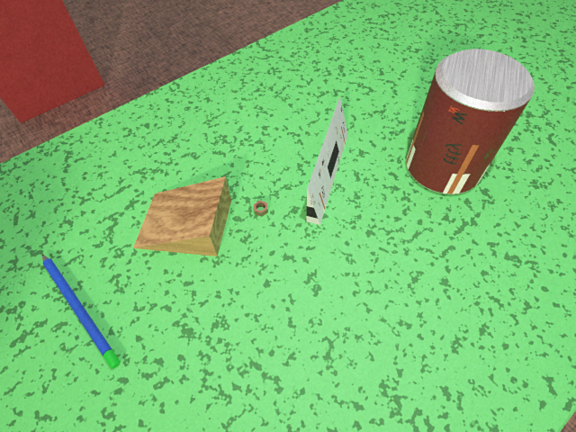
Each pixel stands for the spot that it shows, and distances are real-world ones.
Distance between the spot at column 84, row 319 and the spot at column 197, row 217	0.119 meters
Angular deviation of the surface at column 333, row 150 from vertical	15°
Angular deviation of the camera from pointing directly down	34°
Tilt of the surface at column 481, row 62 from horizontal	0°
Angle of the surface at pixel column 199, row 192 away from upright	65°
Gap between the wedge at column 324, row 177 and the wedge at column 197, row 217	0.075 meters
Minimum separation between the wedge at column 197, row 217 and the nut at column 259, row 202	0.024 meters
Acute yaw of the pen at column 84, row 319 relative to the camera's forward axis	41°
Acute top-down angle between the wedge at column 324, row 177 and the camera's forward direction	19°
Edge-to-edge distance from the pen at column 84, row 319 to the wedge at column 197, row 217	0.058 meters
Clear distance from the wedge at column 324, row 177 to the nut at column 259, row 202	0.037 meters
